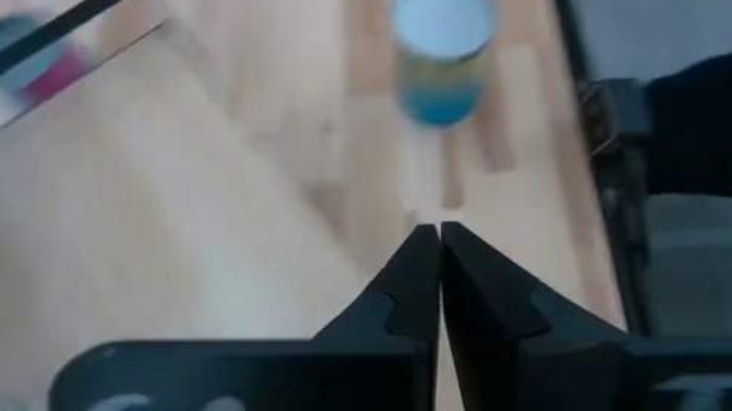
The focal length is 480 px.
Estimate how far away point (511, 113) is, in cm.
38.5
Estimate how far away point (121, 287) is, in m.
0.199
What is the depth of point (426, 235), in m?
0.099
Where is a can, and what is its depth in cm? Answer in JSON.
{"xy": [444, 17], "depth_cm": 30.6}
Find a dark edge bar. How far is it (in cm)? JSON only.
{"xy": [627, 261], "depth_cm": 34.0}
